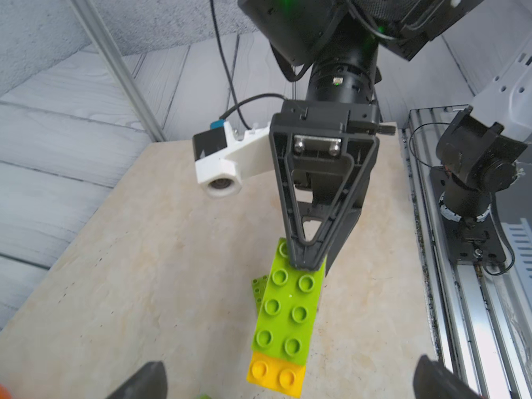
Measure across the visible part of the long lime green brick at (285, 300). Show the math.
True span: about 3.1 cm
Edges: (263, 295), (316, 307)
Span in the image = sqrt((316 - 263)^2 + (307 - 295)^2) = 54 px
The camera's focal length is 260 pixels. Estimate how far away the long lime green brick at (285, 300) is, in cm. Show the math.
Distance = focal length * true span / span in the image = 260 * 3.1 / 54 = 14.9 cm
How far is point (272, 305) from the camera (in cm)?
15.5
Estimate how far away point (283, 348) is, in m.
0.147
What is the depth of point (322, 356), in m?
0.336
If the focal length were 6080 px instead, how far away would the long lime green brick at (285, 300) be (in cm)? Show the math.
Distance = focal length * true span / span in the image = 6080 * 3.1 / 54 = 349.0 cm
